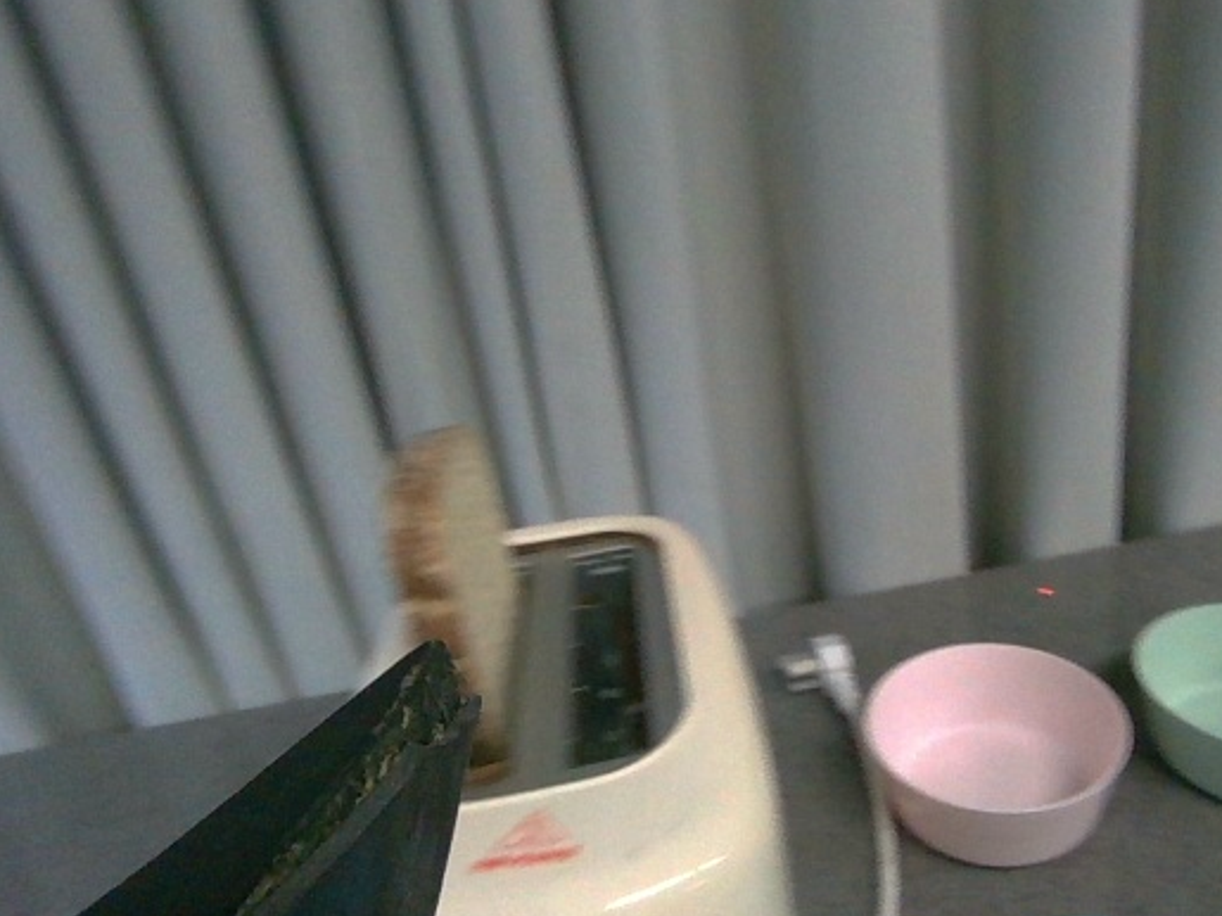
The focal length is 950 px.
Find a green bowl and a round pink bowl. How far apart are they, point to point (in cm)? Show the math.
Green bowl: pixel (1189, 656), depth ≈ 49.1 cm
Round pink bowl: pixel (1000, 743), depth ≈ 46.9 cm
Gap in the image plane ≈ 11.2 cm
Depth gap = 49.1 - 46.9 = 2.2 cm
Total distance = √(gap in the image plane² + depth gap²) = √(11.2² + 2.2²) = 11.4 cm
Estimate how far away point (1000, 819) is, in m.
0.382
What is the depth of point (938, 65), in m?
0.508
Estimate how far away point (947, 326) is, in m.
0.570
